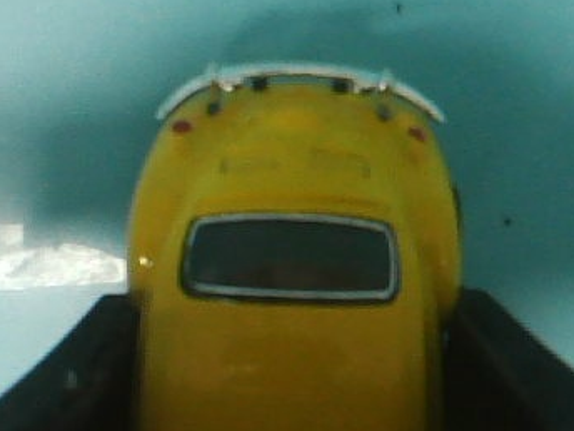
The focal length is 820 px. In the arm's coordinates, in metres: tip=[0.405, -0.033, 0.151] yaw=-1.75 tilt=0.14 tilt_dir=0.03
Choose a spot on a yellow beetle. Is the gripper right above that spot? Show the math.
Yellow beetle: pixel (296, 248)
Going straight down, the gripper lands at: (288, 394)
Error right in the picture: about 0.000 m
Error up in the picture: about 0.023 m
Picture right, in the arm's axes = (cos(yaw), sin(yaw)) = (cos(-1.75), sin(-1.75)) = (-0.178, -0.984)
Picture up, in the arm's axes = (-sin(yaw), cos(yaw)) = (0.984, -0.178)
Move = error right * picture right + error up * picture up = 0.000 * (-0.178, -0.984) + 0.023 * (0.984, -0.178) = (0.023, -0.004) m
Goal = tip + move = (0.405, -0.033) + (0.023, -0.004) = (0.428, -0.037) m
Distance to move = sqrt(0.023^2 + (-0.004)^2) = 0.023 m
Lined up (within 0.02 m)? 0.023 >= 0.02, so no
